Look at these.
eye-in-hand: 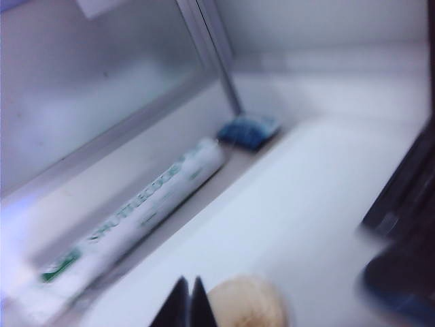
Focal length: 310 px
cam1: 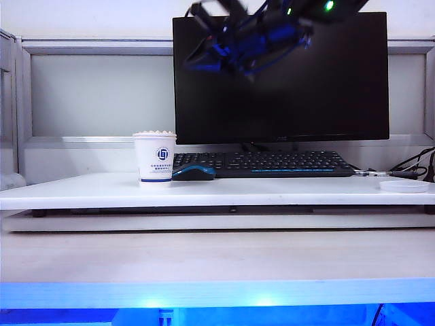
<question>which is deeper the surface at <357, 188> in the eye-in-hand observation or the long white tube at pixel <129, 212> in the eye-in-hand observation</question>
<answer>It would be the long white tube at pixel <129, 212> in the eye-in-hand observation.</answer>
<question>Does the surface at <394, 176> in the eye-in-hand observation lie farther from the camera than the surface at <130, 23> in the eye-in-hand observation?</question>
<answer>No.</answer>
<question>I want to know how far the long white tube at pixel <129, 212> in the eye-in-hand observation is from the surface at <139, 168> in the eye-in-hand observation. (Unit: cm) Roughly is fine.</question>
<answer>It's about 13 cm.</answer>
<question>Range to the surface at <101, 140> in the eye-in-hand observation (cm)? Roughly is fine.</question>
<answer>56 cm, roughly.</answer>
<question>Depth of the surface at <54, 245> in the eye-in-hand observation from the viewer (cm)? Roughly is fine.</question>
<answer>Roughly 56 cm from the viewpoint.</answer>
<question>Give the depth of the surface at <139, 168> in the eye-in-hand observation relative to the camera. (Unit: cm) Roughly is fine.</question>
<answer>Depth: 62 cm.</answer>
